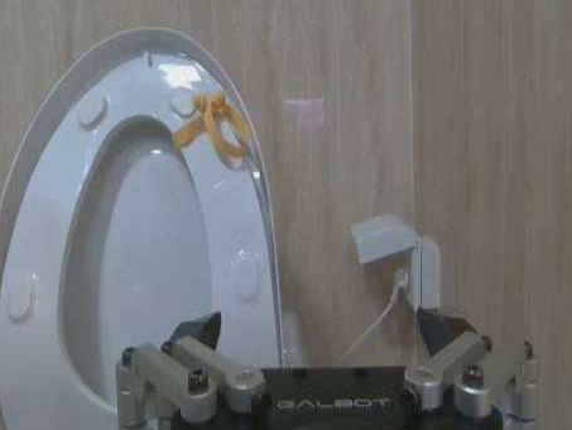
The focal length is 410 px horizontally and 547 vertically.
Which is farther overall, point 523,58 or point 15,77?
point 15,77

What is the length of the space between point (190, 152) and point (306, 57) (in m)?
0.384

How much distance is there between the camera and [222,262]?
543 millimetres

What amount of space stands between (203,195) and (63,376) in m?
0.250

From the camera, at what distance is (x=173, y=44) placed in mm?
616

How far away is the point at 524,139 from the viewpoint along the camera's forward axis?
1.524ft

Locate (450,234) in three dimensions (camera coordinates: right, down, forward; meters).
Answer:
(0.285, 0.025, 0.697)

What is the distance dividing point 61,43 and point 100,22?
8.7 centimetres

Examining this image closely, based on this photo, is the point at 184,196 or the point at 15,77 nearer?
the point at 184,196

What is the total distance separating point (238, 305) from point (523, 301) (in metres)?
0.354

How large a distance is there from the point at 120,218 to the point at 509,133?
1.782ft

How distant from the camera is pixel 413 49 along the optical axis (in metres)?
0.836

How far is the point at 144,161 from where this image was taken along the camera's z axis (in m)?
0.616

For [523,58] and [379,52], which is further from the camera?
[379,52]

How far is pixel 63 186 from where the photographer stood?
577 mm

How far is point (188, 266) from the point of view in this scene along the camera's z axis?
60.4 centimetres

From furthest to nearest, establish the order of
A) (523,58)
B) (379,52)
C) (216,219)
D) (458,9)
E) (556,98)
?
(379,52) → (458,9) → (216,219) → (523,58) → (556,98)

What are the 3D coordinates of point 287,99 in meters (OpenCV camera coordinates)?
(0.003, -0.186, 0.868)

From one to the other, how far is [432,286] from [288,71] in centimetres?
43.7

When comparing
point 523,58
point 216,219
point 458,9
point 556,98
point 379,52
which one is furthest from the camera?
point 379,52

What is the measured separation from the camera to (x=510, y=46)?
486 millimetres

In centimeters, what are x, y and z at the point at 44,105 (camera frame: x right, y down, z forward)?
(-34.4, -11.7, 59.3)

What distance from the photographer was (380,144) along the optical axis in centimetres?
87.8
